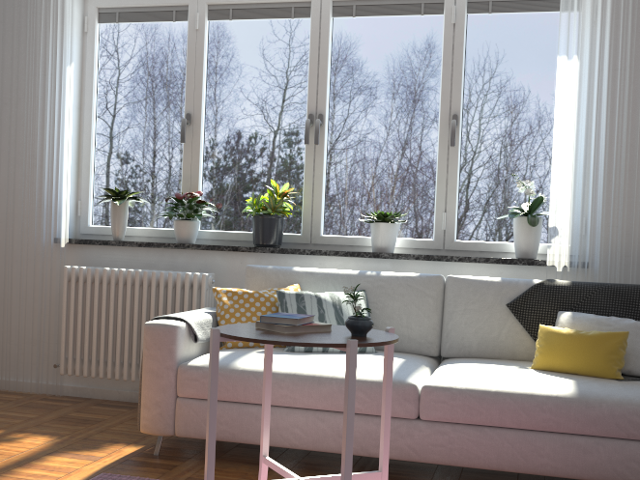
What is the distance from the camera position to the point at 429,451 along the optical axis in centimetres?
340

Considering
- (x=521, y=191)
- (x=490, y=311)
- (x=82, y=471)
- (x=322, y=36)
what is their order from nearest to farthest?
(x=82, y=471) → (x=490, y=311) → (x=521, y=191) → (x=322, y=36)

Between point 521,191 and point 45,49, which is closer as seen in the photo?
point 521,191

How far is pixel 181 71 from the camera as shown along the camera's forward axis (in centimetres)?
518

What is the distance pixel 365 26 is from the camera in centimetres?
492

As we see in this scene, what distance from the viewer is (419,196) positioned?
190 inches

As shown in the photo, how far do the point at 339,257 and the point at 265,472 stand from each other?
1725 millimetres

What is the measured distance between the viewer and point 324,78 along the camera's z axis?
16.2ft

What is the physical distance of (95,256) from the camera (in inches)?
198

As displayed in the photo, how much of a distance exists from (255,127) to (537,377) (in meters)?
2.35

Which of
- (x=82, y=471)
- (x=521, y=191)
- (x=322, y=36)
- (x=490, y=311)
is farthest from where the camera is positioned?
(x=322, y=36)

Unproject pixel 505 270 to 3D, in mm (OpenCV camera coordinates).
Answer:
(960, 161, 4461)

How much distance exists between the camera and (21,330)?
505 cm

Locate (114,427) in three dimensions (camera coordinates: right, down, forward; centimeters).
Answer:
(-103, 94, 428)

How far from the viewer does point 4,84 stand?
509cm

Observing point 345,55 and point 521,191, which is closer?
point 521,191

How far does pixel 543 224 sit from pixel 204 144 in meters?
2.02

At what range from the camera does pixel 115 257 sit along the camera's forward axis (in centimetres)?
499

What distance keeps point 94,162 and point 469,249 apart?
2362mm

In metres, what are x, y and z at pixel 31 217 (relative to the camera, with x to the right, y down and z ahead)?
(-1.71, -0.13, 5.04)

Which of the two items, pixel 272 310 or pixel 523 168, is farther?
pixel 523 168

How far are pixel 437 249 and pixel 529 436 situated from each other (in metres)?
1.62

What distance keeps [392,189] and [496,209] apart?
23.0 inches
